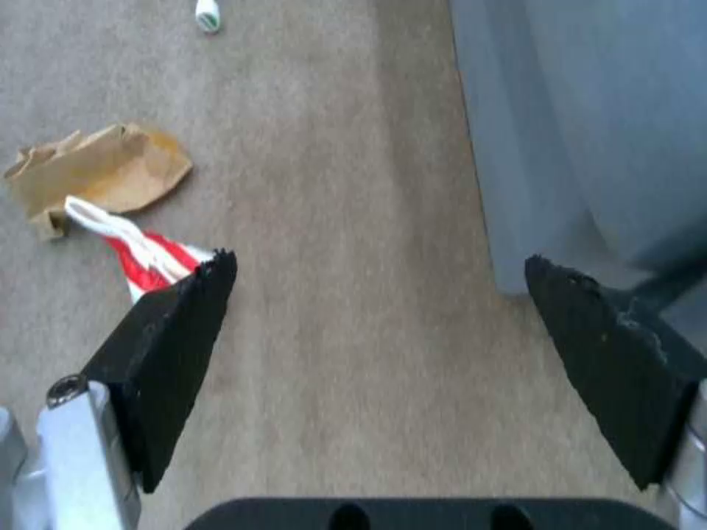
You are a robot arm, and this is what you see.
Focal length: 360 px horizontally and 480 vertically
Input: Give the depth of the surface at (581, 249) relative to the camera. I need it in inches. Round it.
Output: 11 in
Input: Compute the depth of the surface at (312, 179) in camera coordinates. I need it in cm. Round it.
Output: 47 cm
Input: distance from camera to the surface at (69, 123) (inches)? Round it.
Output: 19 in
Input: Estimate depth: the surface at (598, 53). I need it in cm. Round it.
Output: 21 cm
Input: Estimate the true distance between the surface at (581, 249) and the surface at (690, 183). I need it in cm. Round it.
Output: 10 cm
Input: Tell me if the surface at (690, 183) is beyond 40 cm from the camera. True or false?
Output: False
